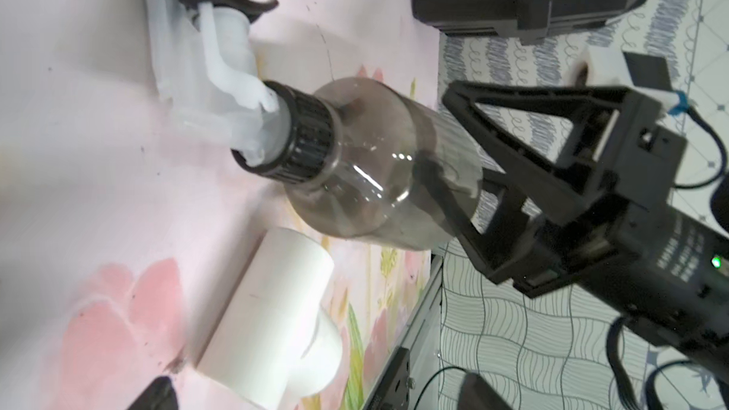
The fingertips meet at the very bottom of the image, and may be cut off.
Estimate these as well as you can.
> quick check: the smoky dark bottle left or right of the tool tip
right
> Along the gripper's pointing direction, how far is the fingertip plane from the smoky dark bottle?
~0.073 m
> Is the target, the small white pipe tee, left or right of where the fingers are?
left
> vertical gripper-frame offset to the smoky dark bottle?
up 0.018 m
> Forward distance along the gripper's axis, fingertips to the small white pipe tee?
~0.052 m
